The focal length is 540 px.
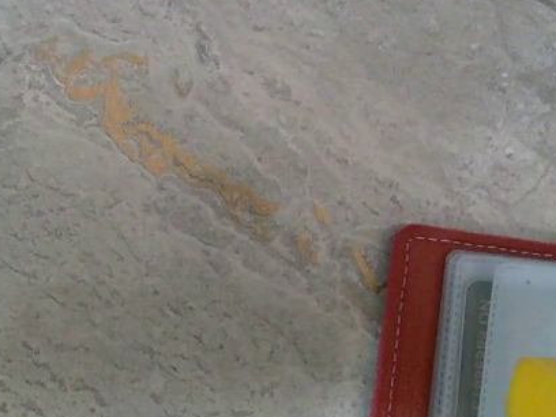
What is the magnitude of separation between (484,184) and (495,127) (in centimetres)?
1.5

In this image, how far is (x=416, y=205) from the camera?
139mm

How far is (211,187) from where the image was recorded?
13.2 centimetres

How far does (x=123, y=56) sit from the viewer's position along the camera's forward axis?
0.129m

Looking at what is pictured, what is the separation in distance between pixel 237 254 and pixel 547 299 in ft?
0.257

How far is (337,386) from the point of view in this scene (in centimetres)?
13.6

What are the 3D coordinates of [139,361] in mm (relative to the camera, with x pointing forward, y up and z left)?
(130, -38, 34)

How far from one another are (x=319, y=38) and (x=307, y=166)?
0.033m

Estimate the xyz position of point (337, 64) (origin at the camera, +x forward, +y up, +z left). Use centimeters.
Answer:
(13.6, 3.6, -1.5)

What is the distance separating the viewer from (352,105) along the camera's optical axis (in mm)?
136

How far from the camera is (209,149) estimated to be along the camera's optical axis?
0.433 ft

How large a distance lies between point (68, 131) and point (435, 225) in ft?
0.313

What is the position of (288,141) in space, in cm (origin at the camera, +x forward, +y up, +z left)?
(13.4, 1.7, -0.2)

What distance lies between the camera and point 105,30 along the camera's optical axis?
0.423 ft

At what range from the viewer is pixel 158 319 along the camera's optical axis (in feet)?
0.428

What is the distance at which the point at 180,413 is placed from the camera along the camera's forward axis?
13.1 centimetres

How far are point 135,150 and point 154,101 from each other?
0.013 meters

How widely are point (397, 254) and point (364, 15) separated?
0.200ft
